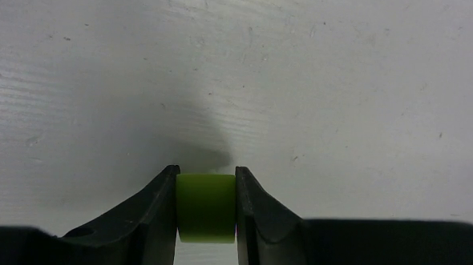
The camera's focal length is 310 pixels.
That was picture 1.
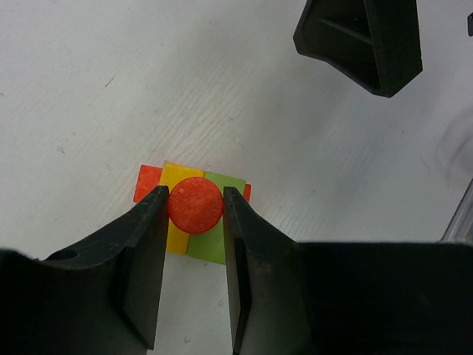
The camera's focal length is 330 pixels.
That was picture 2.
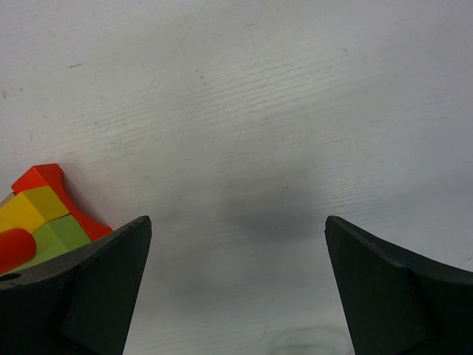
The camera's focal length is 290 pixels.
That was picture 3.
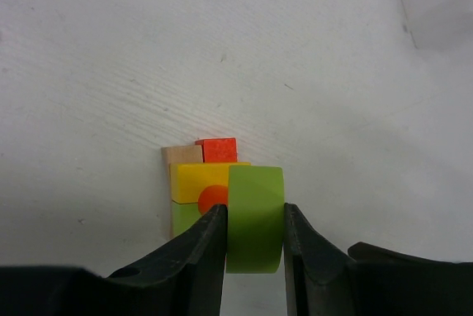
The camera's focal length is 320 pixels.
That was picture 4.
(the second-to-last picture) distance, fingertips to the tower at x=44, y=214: 13 centimetres.
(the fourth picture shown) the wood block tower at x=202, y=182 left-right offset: 3 centimetres left.
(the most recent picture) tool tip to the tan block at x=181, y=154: 10 centimetres.
